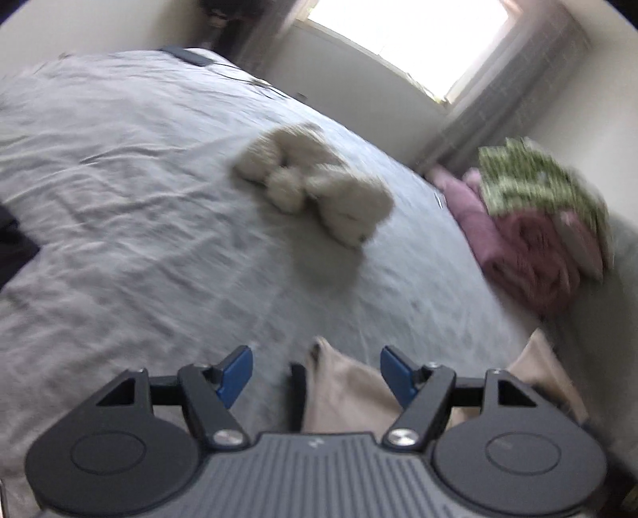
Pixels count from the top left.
viewer distance to the spot at (415, 167) (centimetres)	212.6
viewer distance to the spot at (431, 199) (centimetres)	116.2
viewer distance to the spot at (223, 287) (centimetres)	29.0
viewer distance to the spot at (346, 36) (centimetres)	179.9
viewer distance to the spot at (461, 265) (centimetres)	78.2
viewer distance to the spot at (127, 265) (centimetres)	23.8
camera-to-spot at (541, 179) distance (centimetres)	84.7
